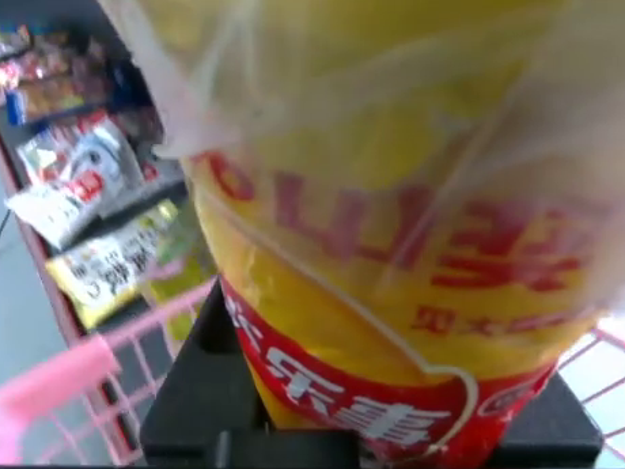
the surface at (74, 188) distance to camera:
64 cm
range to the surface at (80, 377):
25 cm
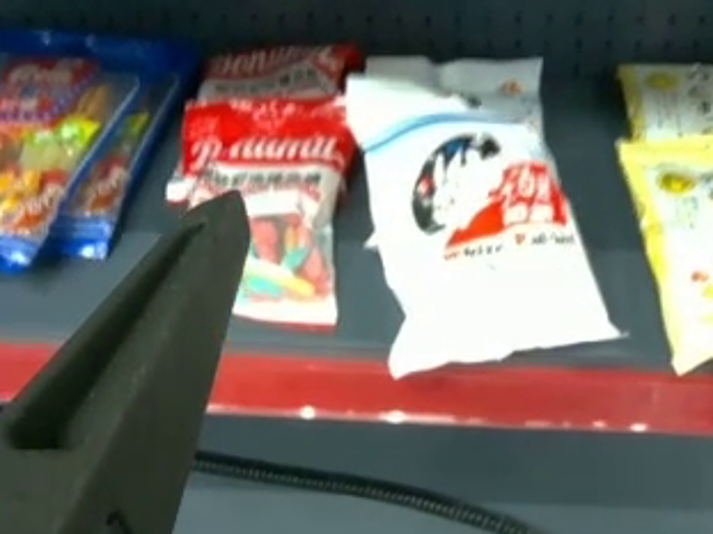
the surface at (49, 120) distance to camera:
58 cm
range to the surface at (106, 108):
59 cm
